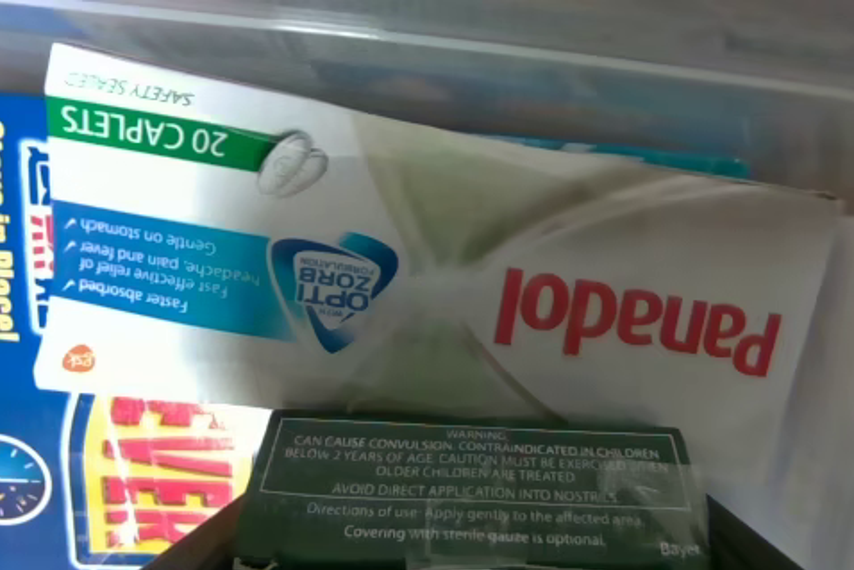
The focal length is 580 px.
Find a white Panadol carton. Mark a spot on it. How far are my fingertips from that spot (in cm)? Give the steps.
Where the fingertips would meet: pixel (475, 532), depth ~ 9.5 cm
White Panadol carton: pixel (326, 256), depth ~ 8.4 cm
Ahead = object depth - fingertip depth = 8.4 - 9.5 = -1.1 cm
Right of the fingertips ~ -2.2 cm
Down from the fingertips ~ -4.4 cm
Straight-line distance = sqrt(ahead**2 + right**2 + down**2) = sqrt((-1.1)**2 + (-2.2)**2 + (-4.4)**2) = 5.0 cm
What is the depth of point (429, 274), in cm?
8.5
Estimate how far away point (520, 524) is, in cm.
7.1
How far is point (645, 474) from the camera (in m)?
0.08
